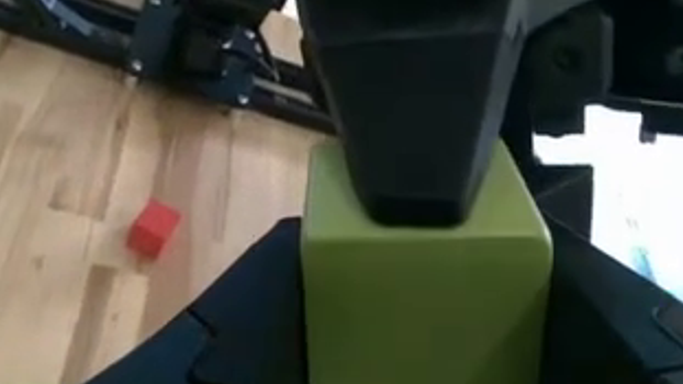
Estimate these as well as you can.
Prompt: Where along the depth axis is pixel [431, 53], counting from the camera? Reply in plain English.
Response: Seen from the camera, pixel [431, 53] lies at a depth of 10.4 centimeters.

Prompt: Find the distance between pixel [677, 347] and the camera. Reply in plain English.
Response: The depth of pixel [677, 347] is 6.7 centimeters.

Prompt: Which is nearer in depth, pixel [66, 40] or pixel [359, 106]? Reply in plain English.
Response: Pixel [66, 40] and pixel [359, 106] differ in depth, and the closer of them is pixel [359, 106].

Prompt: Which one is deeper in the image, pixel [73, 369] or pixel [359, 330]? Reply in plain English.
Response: For pixel [359, 330] versus pixel [73, 369], the deeper object is pixel [73, 369].

